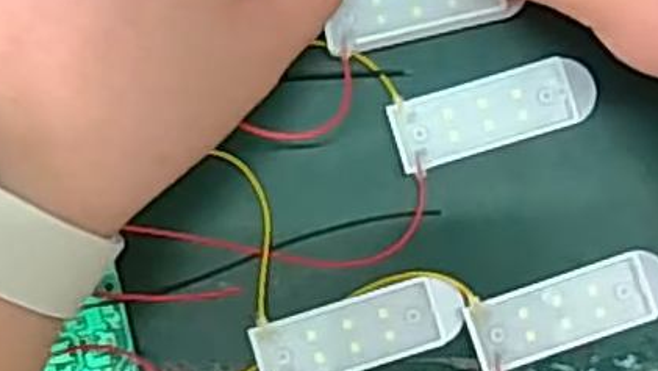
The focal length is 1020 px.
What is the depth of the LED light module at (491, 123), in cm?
28.7
